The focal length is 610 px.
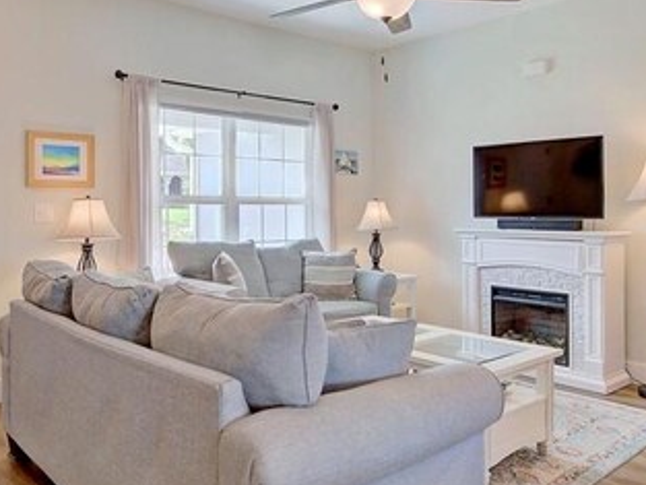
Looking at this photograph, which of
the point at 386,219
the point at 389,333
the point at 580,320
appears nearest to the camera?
the point at 389,333

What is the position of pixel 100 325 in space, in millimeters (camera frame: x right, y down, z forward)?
(-785, 287, 2102)

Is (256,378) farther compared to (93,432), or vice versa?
(93,432)

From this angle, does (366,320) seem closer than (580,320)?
Yes

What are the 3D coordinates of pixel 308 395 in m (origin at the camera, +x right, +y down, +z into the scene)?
(-0.04, 0.39, 1.57)

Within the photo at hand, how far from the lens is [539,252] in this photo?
4.38m

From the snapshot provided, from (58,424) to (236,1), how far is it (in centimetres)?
319

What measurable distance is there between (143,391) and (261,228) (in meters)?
3.40

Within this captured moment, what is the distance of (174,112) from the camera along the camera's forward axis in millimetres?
4452

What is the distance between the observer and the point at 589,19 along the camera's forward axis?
14.5ft

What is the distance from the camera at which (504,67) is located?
16.1 ft

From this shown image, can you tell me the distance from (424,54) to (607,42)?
5.20 feet

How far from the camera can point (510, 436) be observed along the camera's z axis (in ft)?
9.05

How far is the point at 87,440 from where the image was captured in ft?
6.81

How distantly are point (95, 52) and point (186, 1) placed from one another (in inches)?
31.1

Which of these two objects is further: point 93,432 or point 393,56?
point 393,56

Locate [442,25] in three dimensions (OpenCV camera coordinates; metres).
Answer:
(0.99, -1.82, 5.07)

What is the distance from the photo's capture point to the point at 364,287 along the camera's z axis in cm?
461

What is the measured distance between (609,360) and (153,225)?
3.20 metres

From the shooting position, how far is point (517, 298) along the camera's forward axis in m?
4.60

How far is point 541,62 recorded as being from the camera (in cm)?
463

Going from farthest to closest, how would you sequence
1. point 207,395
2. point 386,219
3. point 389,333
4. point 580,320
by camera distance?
1. point 386,219
2. point 580,320
3. point 389,333
4. point 207,395

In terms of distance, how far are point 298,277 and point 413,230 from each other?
4.82ft
